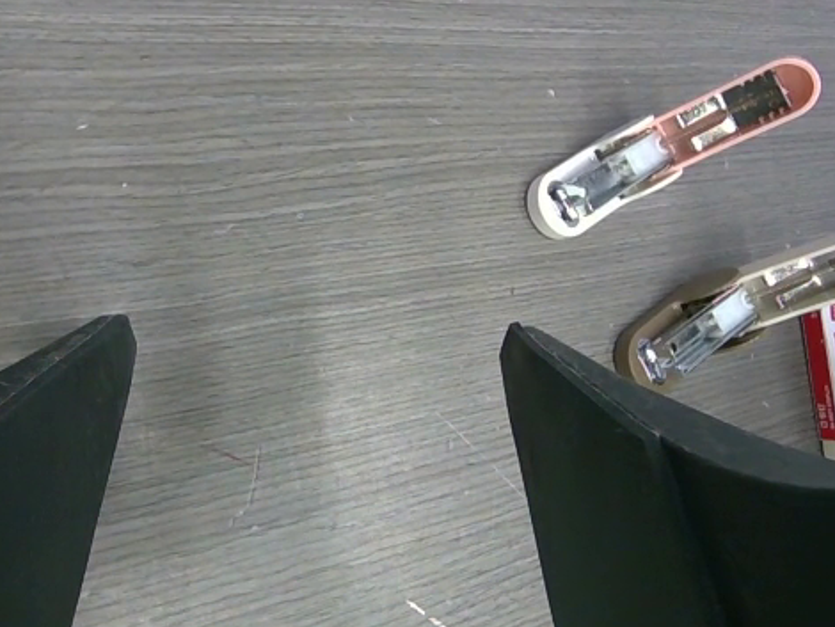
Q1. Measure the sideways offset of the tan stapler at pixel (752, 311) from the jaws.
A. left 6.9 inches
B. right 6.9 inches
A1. B.

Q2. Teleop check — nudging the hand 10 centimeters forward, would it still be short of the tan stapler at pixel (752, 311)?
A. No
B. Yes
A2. A.

